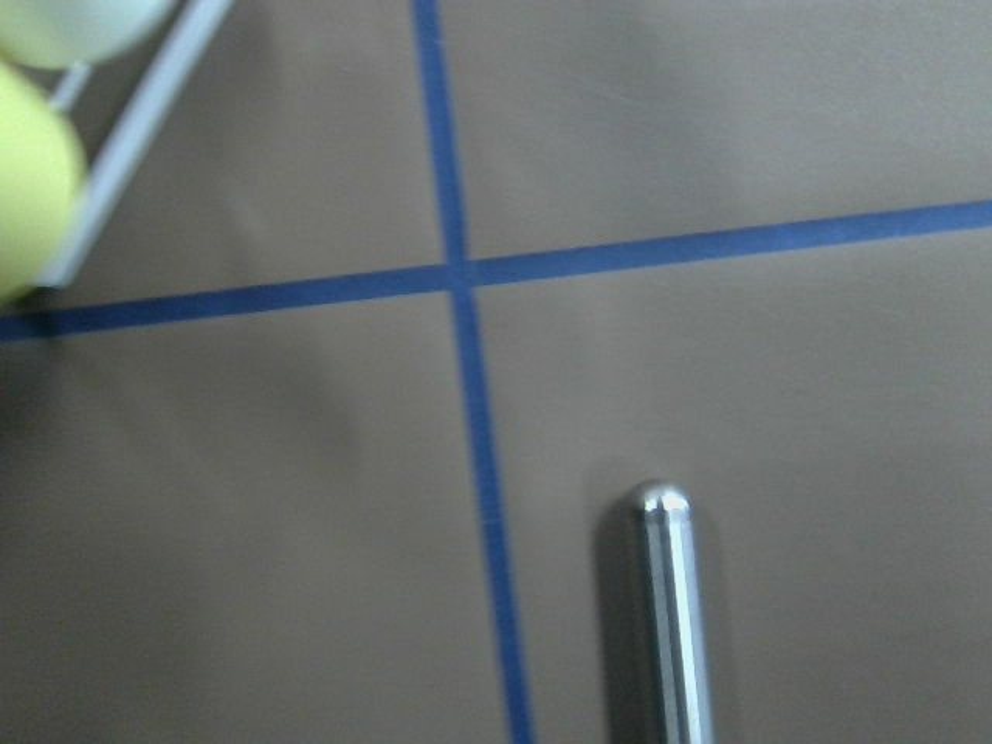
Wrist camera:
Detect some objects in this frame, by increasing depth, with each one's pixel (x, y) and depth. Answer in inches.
1. yellow ball: [42, 160], 7.1 in
2. silver metal rod: [191, 33], 10.4 in
3. silver metal rod: [676, 628], 10.4 in

